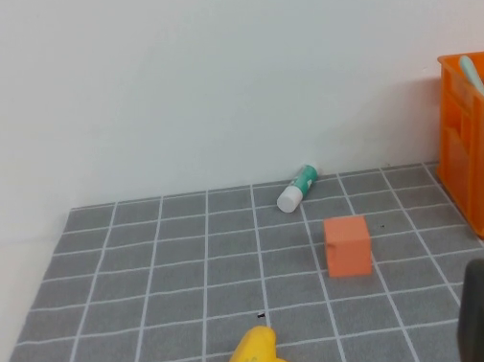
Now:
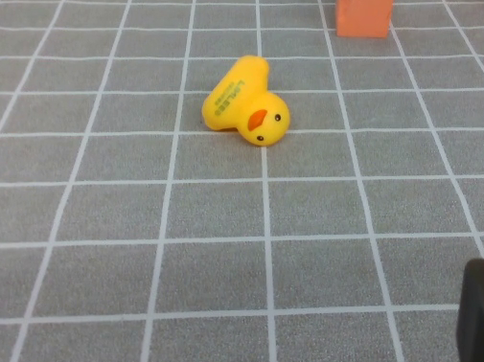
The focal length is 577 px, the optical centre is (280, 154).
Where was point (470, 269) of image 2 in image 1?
on the gripper
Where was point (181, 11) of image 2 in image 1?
[196, 268]
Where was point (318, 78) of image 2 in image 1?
[318, 324]
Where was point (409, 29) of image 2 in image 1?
[389, 262]
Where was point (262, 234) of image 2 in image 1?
out of view
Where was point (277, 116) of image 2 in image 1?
out of view
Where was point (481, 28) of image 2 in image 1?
[450, 253]
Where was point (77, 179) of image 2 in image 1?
out of view
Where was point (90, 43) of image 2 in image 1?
[123, 315]
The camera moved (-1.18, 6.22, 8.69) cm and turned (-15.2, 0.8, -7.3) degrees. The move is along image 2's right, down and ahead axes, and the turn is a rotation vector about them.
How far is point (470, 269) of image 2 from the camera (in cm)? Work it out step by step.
In image 1: it moves with the camera, so can't triangulate
Estimated depth ~ 10.8 cm
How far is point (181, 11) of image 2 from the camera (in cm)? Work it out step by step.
In image 1: (196, 268)
Lens distortion: small
Without the rotation = (196, 268) rotated by (15.2, -0.8, 7.3) degrees = (185, 102)
Parallax in y = 102 - 11 = 91 px
Pixels from centre = 102 - 154 = -52 px
Depth = (focal length * move down - pixels from centre * move ahead) / parallax = (577 * 6.22 - (-52) * 8.69) / 91 = (3588.94 - (-451.88)) / 91 = 4040.82 / 91 = 44.4 cm
